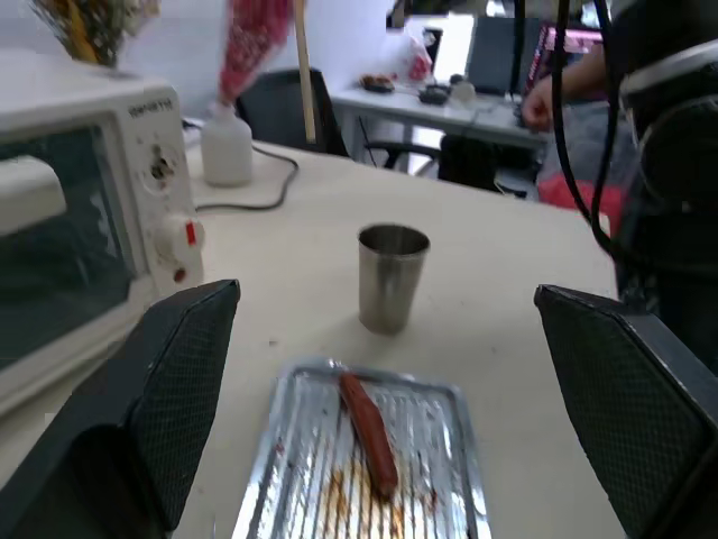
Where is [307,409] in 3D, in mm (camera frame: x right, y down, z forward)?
(-35, 100, 316)

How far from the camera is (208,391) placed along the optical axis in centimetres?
8.1

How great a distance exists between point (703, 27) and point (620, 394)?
0.23m

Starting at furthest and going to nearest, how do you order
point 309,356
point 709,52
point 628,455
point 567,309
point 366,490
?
point 309,356 > point 366,490 > point 709,52 > point 567,309 > point 628,455

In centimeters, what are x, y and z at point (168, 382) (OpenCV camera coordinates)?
(-2.8, 1.7, 6.5)

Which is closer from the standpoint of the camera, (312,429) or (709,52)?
(709,52)

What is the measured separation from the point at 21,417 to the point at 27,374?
0.04 metres

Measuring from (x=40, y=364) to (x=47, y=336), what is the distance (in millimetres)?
19

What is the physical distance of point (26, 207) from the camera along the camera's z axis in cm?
21.2

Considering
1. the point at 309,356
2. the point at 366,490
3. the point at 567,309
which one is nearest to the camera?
the point at 567,309

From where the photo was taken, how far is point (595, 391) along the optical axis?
3.04 inches

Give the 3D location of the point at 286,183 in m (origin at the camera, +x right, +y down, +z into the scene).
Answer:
(-0.110, -0.133, 0.688)

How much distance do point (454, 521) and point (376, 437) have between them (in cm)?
6.8

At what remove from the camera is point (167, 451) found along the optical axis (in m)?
0.07

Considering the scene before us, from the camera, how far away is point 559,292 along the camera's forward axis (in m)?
0.10

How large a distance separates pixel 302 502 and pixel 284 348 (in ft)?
0.46

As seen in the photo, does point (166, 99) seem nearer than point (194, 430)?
No

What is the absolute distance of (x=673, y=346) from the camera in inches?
2.68

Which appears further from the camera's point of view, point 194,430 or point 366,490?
point 366,490

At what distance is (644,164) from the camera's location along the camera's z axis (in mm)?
245

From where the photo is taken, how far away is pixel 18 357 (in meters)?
0.28

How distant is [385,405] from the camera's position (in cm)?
32.7
